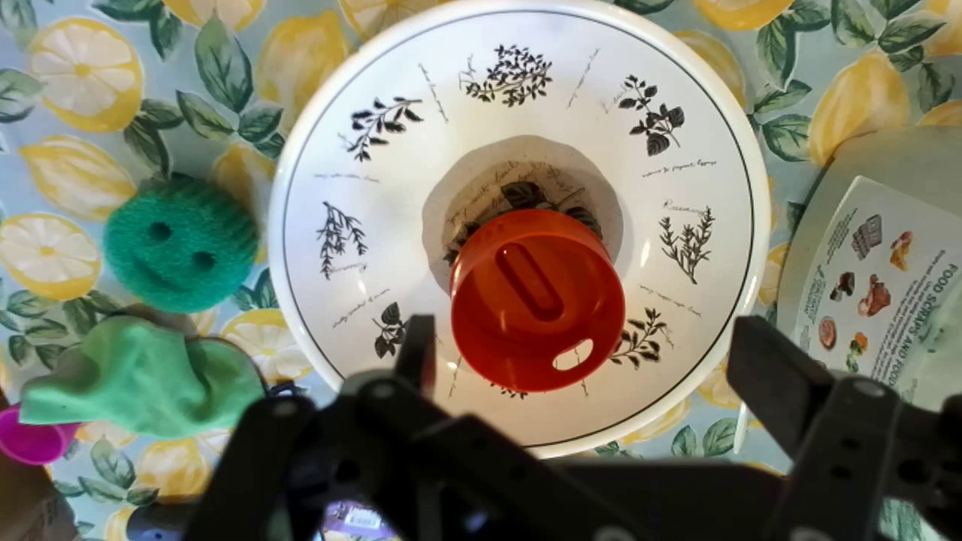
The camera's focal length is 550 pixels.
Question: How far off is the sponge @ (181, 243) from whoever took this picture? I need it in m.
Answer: 0.393 m

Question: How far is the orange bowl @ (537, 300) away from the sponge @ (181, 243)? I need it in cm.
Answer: 26.3 cm

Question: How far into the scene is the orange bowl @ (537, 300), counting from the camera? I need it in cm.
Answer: 43.0 cm

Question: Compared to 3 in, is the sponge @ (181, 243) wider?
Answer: yes

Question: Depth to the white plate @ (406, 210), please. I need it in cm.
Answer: 41.1 cm

